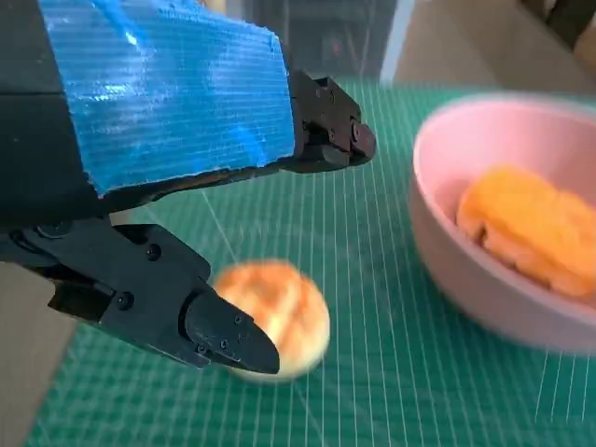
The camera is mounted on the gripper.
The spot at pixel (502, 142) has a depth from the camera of 29.2 cm.
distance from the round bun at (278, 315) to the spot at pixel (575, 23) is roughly 267.1 cm
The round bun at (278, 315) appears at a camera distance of 20.0 cm.
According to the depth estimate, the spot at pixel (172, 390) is 21.7 cm from the camera.
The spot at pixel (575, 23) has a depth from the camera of 203.5 cm.
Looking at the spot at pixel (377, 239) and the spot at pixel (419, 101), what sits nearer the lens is the spot at pixel (377, 239).
